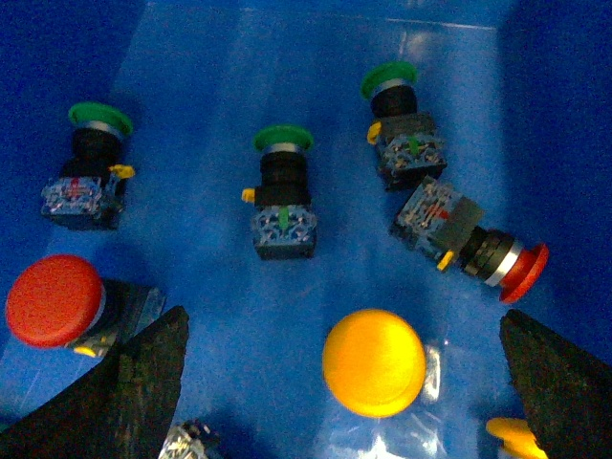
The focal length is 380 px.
Q1. A bar sliding in from the left side of the image would reach which one last, the upright red button at column 53, row 300 or the upright yellow button at column 373, row 361?
A1. the upright yellow button

Q2. Which image half, left or right, should the arm drop a lid in so it shares a side with the upright red button at column 53, row 300?
A2. left

